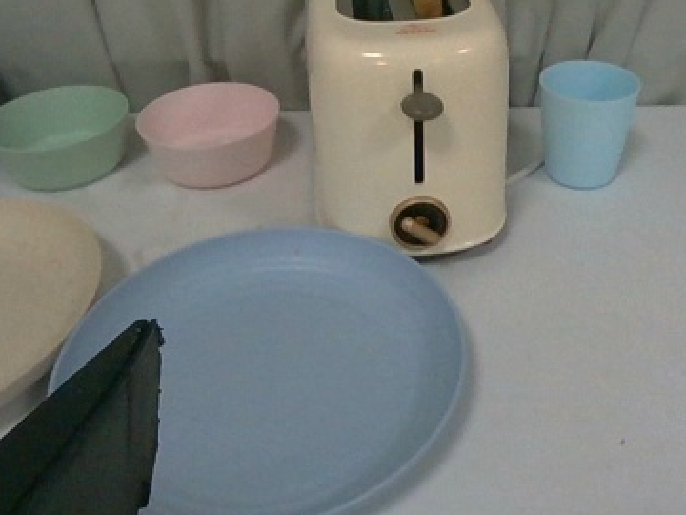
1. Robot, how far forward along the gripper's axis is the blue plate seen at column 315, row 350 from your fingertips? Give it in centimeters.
approximately 26.1cm
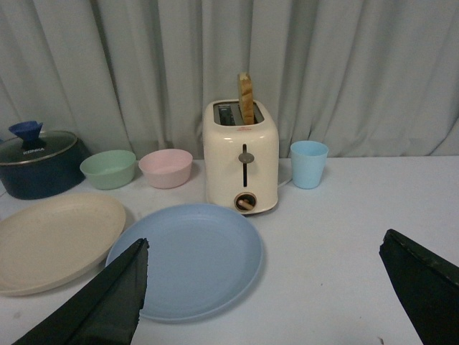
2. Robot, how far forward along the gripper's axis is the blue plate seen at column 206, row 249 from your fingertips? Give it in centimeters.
approximately 26.1cm
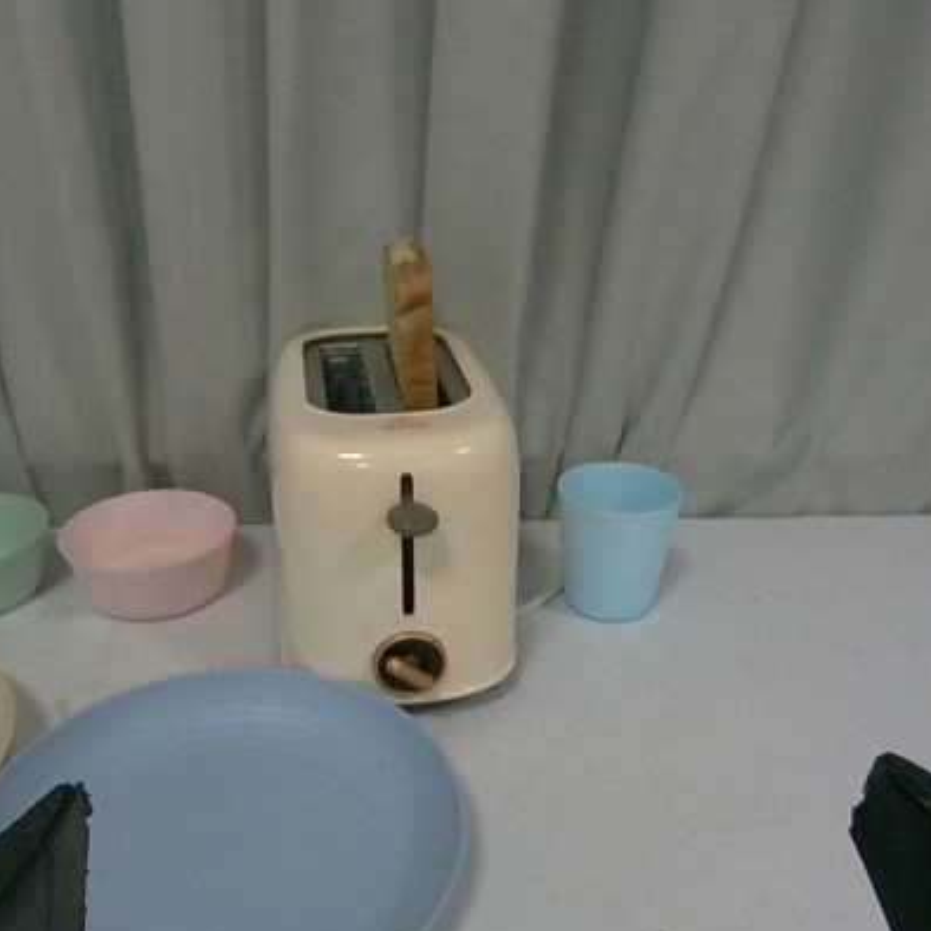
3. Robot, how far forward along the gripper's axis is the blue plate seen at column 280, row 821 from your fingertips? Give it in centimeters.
approximately 26.1cm
